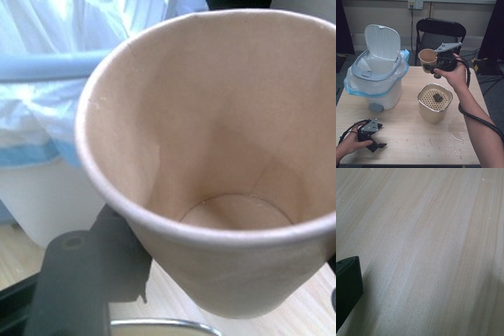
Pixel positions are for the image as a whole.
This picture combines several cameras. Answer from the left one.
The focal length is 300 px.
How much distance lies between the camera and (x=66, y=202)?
0.948 ft

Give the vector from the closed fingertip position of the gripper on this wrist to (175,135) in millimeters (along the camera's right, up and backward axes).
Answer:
(-20, 20, -1)

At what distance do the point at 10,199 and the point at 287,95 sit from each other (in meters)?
0.270

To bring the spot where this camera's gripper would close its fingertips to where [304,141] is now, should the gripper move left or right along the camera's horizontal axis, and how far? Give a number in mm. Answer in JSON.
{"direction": "right", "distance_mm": 23}

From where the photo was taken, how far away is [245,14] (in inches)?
3.28

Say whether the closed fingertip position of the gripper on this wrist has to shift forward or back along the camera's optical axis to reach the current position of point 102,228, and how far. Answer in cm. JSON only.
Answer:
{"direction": "back", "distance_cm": 2.6}

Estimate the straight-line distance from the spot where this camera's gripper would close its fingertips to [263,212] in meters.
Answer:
0.047

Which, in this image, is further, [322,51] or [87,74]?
[87,74]

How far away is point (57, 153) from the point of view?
226mm

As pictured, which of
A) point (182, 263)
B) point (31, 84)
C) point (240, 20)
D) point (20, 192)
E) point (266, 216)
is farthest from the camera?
point (20, 192)

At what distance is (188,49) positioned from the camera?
0.090 m

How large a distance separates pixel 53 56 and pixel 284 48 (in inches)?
5.63

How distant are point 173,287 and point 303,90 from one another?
0.993 feet

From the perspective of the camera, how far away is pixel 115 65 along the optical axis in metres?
0.078

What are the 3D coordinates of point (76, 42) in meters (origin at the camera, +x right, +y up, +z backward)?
(-0.091, 0.127, -0.320)

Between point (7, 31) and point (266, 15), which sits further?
point (7, 31)

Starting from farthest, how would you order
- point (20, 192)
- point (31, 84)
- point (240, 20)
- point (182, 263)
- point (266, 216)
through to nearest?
point (20, 192)
point (31, 84)
point (266, 216)
point (240, 20)
point (182, 263)

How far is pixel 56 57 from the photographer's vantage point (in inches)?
7.22

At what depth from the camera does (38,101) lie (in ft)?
0.605

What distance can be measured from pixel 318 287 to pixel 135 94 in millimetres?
362

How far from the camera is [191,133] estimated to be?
0.385ft

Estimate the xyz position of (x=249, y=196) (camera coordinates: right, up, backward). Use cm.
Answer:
(4.3, -1.5, -15.6)

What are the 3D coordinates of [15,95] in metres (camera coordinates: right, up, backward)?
(-0.085, 0.041, -0.183)

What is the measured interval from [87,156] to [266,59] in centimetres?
6.1

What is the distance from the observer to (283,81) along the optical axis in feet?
0.297

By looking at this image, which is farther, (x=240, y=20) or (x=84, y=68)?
(x=84, y=68)
